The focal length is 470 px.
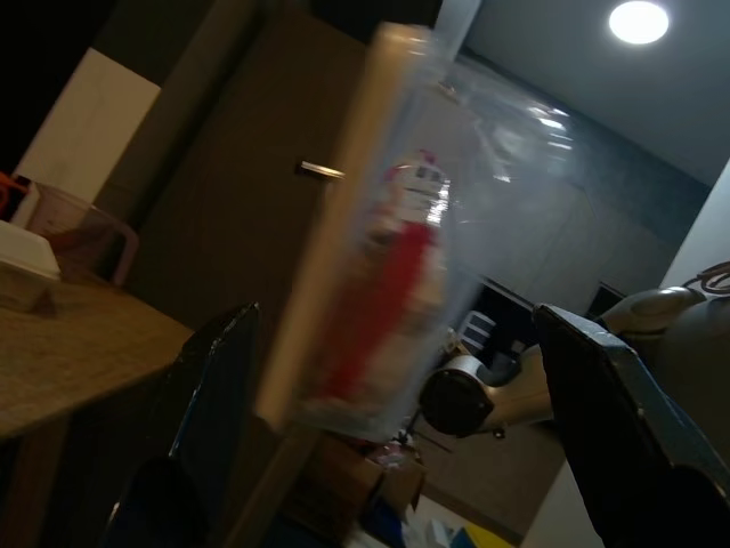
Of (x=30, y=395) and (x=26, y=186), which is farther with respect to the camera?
(x=26, y=186)

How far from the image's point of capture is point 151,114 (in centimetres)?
88.0

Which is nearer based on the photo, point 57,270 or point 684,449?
point 684,449

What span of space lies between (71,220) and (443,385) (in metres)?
0.776

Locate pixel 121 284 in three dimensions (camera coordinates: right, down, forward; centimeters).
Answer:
(-50.5, 2.6, 93.3)

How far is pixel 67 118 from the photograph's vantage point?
0.876m

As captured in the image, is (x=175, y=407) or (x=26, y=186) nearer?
(x=175, y=407)

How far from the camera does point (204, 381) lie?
7.6 centimetres

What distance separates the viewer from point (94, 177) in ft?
2.845

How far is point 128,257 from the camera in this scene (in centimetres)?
93.2

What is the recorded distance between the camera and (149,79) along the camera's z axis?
876mm

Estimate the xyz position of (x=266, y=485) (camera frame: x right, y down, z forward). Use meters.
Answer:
(-0.211, 0.442, 0.943)

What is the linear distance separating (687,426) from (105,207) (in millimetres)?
1005

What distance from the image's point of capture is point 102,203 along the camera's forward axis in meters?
0.880

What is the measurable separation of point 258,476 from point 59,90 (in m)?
0.872

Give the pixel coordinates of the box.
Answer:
[400, 230]

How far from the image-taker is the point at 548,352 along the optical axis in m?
0.102

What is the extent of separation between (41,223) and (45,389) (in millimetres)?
512
